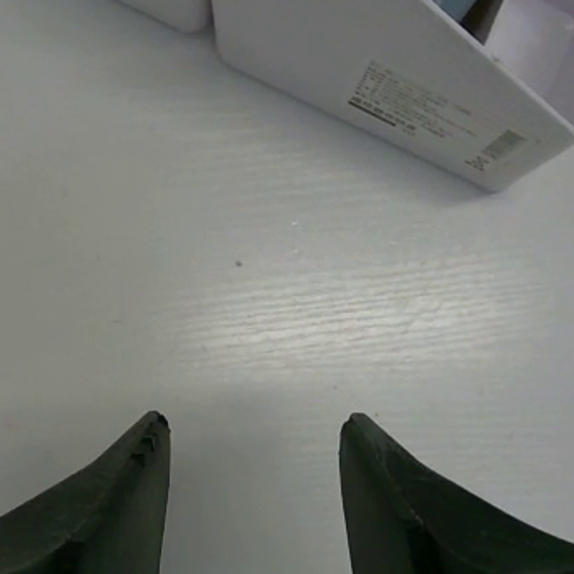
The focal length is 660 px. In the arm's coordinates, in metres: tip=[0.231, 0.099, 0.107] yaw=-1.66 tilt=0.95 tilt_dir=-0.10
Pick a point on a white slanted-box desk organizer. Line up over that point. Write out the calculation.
White slanted-box desk organizer: at (318, 19)
Spot straight below the gripper: (252, 417)
Error right in the picture ≈ 0.023 m
Error up in the picture ≈ 0.133 m
Picture right, in the arm's axes = (cos(yaw), sin(yaw)) = (cos(-1.66), sin(-1.66)) = (-0.089, -0.996)
Picture up, in the arm's axes = (-sin(yaw), cos(yaw)) = (0.996, -0.089)
Move = error right * picture right + error up * picture up = 0.023 * (-0.089, -0.996) + 0.133 * (0.996, -0.089) = (0.130, -0.035) m
New position = tip + move = (0.231, 0.099) + (0.130, -0.035) = (0.361, 0.064) m
Distance to move = sqrt(0.130^2 + (-0.035)^2) = 0.135 m
Lined up before the move (within 0.02 m)? 0.135 >= 0.02, so no
